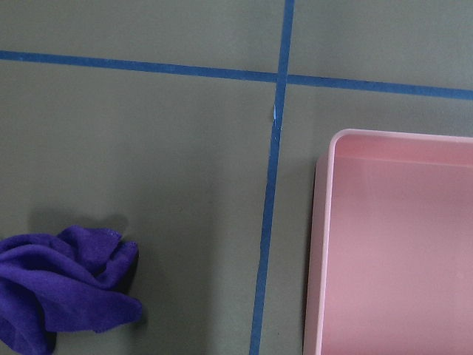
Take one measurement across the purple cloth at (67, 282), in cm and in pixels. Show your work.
Real span ~ 9.9 cm
Opposite edges: (64, 230), (71, 331)
Span in the image = sqrt((71 - 64)**2 + (331 - 230)**2) = 101 px
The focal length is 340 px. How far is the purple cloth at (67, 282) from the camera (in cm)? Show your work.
Distance from the camera = focal length * real span / span in the image = 340 * 9.9 / 101 = 33.3 cm
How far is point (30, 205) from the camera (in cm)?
38.1
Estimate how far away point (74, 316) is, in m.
0.312
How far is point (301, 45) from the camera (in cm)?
37.8
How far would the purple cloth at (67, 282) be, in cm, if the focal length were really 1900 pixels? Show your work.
Distance from the camera = focal length * real span / span in the image = 1900 * 9.9 / 101 = 186.2 cm
